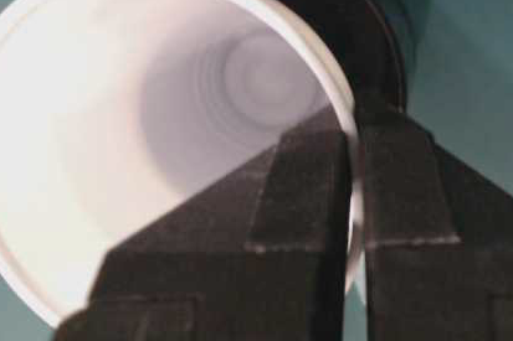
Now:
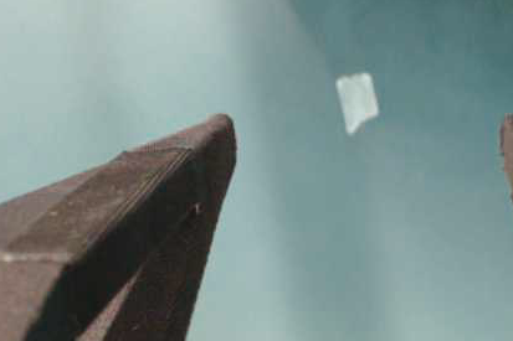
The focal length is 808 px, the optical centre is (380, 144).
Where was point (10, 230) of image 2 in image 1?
on the gripper
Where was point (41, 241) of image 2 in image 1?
on the gripper
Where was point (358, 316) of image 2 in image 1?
out of view
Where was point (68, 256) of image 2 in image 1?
on the gripper
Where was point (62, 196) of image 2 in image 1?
on the gripper
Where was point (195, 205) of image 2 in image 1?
on the gripper
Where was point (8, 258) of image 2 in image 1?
on the gripper
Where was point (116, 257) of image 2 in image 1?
on the gripper
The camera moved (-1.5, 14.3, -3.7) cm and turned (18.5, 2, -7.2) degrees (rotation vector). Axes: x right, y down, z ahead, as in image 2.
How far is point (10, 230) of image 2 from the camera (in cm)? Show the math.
Match in image 1: it moves with the camera, so can't triangulate
Depth by eye: about 9.3 cm
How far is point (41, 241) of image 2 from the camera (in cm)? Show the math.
Match in image 1: it moves with the camera, so can't triangulate
Depth by eye: about 9.0 cm
